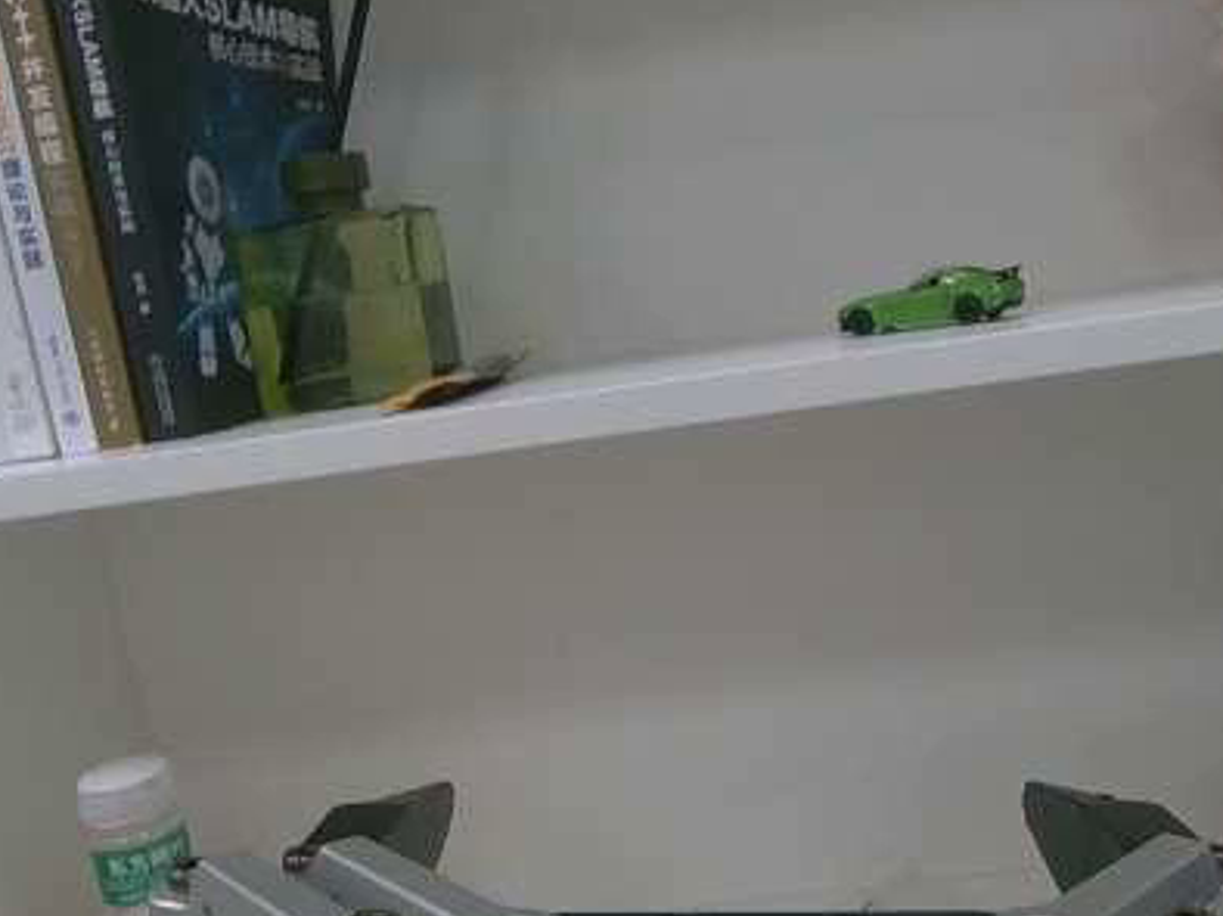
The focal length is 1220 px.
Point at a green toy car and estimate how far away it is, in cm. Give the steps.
Location: (932, 299)
Edge pixels: (835, 313), (1026, 286)
Apparent size = √((1026 - 835)² + (313 - 286)²) = 193 px
Actual size ≈ 8.3 cm
Distance = focal length × actual size / apparent size = 1220 × 8.3 / 193 = 52.5 cm
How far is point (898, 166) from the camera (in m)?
0.670
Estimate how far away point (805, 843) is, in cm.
75.1
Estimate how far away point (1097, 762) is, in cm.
73.2
